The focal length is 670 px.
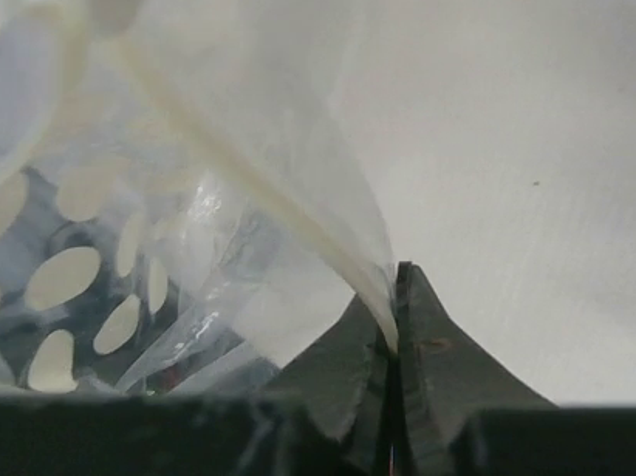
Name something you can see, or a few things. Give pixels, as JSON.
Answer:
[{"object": "dotted film", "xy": [61, 277]}]

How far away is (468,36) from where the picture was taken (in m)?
0.251

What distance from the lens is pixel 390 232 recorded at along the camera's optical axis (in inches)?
11.92

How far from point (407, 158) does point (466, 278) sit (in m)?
0.058

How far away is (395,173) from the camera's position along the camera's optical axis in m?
0.293

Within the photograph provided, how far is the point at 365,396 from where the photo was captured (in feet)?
0.262

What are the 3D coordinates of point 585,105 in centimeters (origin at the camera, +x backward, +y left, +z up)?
(-22.7, -9.6, 4.8)

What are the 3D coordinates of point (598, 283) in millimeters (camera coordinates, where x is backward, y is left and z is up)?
(-242, -105, -17)

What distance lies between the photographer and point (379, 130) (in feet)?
0.958

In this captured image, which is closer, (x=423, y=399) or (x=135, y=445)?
(x=135, y=445)

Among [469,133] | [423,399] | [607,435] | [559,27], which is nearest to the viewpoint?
[607,435]

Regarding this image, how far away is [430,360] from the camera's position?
9.0 cm

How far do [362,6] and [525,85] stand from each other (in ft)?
0.269

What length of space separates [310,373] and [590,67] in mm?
183

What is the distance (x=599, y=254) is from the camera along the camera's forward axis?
0.238m

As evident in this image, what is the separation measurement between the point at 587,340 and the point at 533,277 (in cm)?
3.2

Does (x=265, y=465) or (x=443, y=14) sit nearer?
(x=265, y=465)

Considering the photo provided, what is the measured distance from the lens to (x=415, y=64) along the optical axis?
0.888ft
